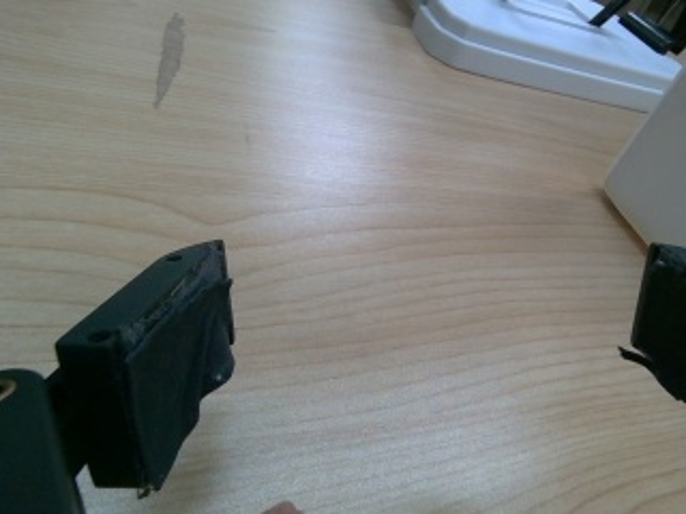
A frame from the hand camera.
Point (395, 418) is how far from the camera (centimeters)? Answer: approx. 12.2 centimeters
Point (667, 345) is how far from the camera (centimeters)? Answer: approx. 8.2 centimeters
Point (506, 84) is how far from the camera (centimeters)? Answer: approx. 31.3 centimeters
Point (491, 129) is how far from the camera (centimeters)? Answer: approx. 25.6 centimeters
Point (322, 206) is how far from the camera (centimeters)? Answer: approx. 17.4 centimeters
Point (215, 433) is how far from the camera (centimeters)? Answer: approx. 11.0 centimeters
